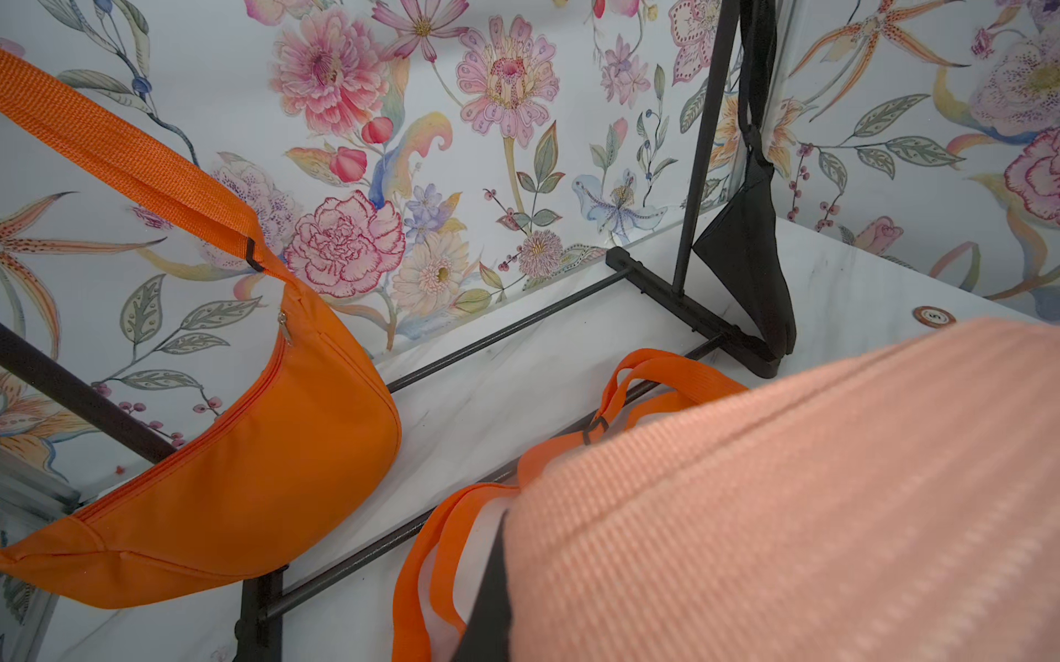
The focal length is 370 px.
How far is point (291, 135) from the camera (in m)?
0.411
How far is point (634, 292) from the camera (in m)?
0.595
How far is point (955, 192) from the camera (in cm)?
52.1
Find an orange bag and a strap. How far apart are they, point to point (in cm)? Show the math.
Orange bag: at (240, 500), depth ≈ 32.0 cm
Strap: at (145, 171), depth ≈ 22.4 cm
Offset in the image plane ≈ 22.9 cm
Depth offset = 32.0 − 22.4 = 9.6 cm
Straight-line distance = √(offset in the image plane² + depth offset²) = √(22.9² + 9.6²) = 24.8 cm
